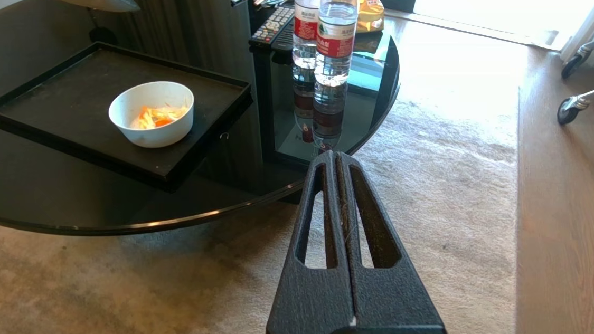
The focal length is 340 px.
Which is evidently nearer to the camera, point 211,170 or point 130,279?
point 211,170

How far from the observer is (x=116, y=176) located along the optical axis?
18.76 inches

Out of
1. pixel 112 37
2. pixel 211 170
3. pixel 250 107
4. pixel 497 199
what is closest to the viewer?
pixel 211 170

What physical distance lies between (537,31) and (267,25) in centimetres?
157.5

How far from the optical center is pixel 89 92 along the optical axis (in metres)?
0.606

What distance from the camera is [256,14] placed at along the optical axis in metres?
0.848

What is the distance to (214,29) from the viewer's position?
0.792 m

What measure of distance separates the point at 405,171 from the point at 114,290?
872 mm

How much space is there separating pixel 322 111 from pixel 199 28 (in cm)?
40.0

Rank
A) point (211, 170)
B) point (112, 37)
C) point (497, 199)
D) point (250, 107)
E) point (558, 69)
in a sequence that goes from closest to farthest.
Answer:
point (211, 170)
point (250, 107)
point (112, 37)
point (497, 199)
point (558, 69)

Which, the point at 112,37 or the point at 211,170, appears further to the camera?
the point at 112,37

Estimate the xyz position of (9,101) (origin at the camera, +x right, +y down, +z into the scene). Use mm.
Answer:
(-484, -110, 588)

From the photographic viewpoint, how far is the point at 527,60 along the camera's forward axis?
61.07 inches

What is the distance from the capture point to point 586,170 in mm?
1098

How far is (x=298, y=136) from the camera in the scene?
543 millimetres

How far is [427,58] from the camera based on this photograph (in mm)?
1529

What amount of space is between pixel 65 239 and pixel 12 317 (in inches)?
7.96

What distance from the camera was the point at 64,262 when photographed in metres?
0.862

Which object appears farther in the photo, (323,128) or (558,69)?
(558,69)

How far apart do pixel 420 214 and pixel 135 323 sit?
0.775 meters

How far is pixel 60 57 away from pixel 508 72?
1.634 metres

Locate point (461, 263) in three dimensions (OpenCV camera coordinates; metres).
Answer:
(0.428, 0.251, 0.856)

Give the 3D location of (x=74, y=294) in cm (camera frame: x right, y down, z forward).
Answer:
(-52.5, 30.1, 80.8)
